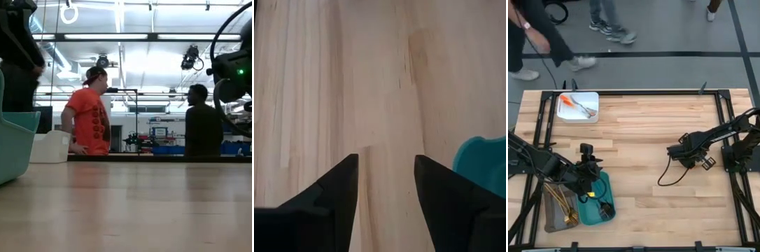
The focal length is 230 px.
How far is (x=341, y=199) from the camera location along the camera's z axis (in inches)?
2.59

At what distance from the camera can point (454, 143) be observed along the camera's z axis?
9.60 inches

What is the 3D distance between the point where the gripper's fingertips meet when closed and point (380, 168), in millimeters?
174

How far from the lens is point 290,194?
350mm

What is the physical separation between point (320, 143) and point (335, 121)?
0.041 metres

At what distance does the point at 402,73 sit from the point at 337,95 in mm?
111

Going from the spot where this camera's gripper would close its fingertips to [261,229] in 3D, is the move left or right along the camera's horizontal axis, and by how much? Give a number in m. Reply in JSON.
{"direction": "left", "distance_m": 0.023}

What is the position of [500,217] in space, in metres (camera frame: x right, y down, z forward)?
(0.027, 0.021, 0.051)

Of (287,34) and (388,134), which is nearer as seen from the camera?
(388,134)

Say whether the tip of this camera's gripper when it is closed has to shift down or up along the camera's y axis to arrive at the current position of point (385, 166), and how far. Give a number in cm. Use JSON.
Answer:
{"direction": "down", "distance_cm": 3.0}

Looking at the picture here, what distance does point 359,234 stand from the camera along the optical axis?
274 mm

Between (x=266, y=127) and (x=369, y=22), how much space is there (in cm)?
27.0

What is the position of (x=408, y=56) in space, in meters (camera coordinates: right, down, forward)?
(0.037, -0.090, 0.298)

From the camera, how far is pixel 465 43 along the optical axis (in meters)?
0.263

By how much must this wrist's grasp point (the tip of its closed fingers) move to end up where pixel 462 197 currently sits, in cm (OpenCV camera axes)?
(1.9, 0.1, -4.4)

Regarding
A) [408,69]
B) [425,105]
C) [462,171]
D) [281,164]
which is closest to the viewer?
[462,171]

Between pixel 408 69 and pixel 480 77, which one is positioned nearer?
pixel 480 77

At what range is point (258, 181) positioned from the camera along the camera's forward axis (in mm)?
400

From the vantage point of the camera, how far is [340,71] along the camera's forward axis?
1.169ft

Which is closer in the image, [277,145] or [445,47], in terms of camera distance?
[445,47]

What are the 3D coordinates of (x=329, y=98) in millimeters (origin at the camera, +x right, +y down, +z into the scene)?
(-80, -44, 355)

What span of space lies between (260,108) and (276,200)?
0.635 feet

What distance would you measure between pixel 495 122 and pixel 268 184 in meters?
0.360

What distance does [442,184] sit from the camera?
0.250 ft

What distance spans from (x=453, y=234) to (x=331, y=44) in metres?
0.373

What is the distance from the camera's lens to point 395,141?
0.917ft

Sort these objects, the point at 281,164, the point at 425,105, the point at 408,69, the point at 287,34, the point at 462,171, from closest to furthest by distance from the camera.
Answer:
the point at 462,171
the point at 425,105
the point at 408,69
the point at 281,164
the point at 287,34
